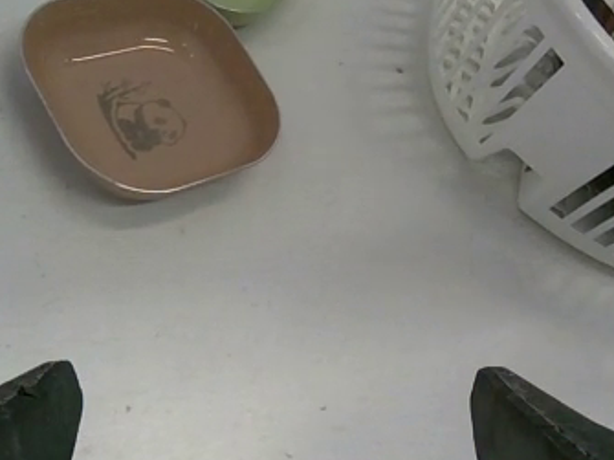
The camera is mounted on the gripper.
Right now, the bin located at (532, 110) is 40 centimeters from the gripper tips.
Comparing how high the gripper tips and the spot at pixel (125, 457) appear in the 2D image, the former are higher.
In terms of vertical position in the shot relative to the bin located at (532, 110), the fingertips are further down.
